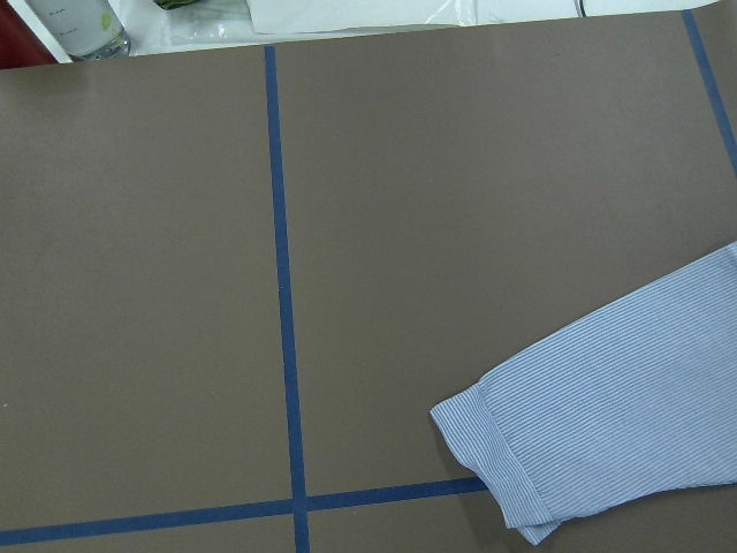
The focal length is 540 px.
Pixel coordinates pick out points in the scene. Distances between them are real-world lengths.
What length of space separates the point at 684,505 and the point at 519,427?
13.1cm

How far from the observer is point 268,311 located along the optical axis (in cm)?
43.3

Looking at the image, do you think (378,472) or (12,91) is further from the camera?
(12,91)

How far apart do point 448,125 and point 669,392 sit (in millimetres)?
286

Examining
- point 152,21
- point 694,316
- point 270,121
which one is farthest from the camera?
point 152,21

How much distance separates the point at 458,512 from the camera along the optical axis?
39.3 centimetres

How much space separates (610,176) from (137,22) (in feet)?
1.800

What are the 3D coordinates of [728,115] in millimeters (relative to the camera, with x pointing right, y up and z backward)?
(325, 148, -482)

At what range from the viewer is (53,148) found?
1.552ft

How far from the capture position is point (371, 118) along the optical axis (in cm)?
48.2

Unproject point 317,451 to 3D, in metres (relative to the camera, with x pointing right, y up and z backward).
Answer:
(-0.039, -0.129, -0.404)

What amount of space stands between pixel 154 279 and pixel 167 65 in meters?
0.207

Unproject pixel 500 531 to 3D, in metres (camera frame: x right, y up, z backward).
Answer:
(0.096, -0.184, -0.390)

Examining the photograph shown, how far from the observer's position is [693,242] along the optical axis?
1.477 ft

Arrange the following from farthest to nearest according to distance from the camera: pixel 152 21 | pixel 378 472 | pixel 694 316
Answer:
1. pixel 152 21
2. pixel 694 316
3. pixel 378 472

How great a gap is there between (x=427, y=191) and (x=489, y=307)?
0.112 m

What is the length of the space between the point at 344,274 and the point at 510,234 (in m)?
0.144

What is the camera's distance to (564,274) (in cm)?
44.2

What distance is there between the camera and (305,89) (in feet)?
1.609

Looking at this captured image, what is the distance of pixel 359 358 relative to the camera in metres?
0.423

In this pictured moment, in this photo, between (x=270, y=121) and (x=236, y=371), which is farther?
(x=270, y=121)

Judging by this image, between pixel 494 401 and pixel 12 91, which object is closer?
pixel 494 401

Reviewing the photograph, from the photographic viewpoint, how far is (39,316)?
1.417 ft
